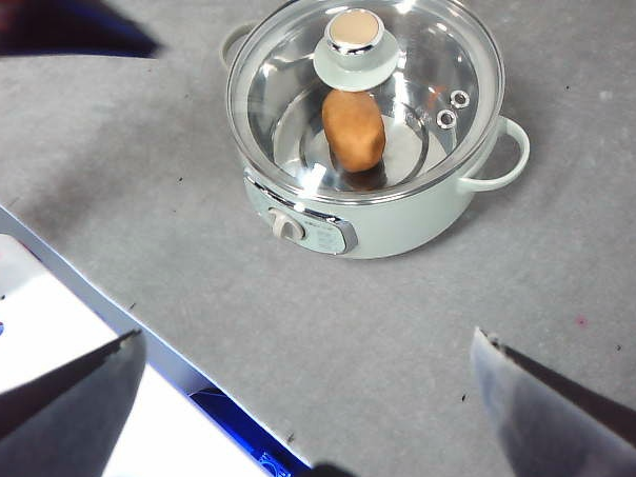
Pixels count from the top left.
Side of the potato with respect to the end effector: left or right?
Answer:
It's right for the potato.
How far ahead, along the approach direction, is the pot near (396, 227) from the gripper fingers?
Answer:
Looks like 28.0 centimeters.
How close are the fingertips to the sage-green knob, distance-wise?
Answer:
About 29.3 centimeters.
which way to nudge the arm for the pot, left or right
Answer:
For the pot, it's right.
wrist view, fingers at the potato, up or down?
Answer:
Go up.
